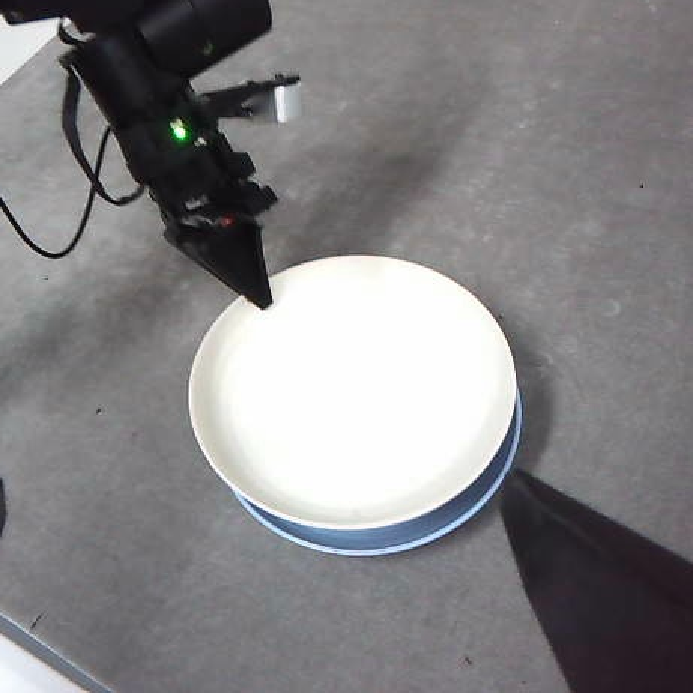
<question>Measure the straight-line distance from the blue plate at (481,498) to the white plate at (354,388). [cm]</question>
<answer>Somewhere around 10.8cm.</answer>
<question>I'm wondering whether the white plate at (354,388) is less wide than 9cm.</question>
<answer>nope</answer>
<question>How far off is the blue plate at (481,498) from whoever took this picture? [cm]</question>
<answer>Approximately 39.0cm.</answer>
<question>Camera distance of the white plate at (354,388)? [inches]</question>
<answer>18.0in or so.</answer>
